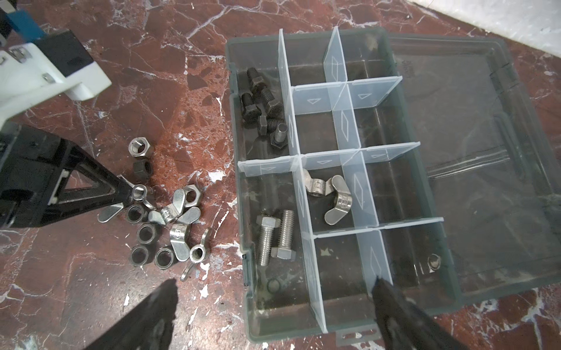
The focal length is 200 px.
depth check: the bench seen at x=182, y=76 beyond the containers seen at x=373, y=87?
yes

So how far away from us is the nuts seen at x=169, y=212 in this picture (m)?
0.219 m

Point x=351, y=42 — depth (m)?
0.257 m

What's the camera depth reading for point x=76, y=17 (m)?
0.295 m

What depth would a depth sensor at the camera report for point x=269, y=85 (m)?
0.276 m

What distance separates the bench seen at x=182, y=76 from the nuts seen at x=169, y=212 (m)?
0.180 m

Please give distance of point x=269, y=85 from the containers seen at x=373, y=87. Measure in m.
0.132 m

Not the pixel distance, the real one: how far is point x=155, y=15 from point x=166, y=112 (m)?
0.156 m

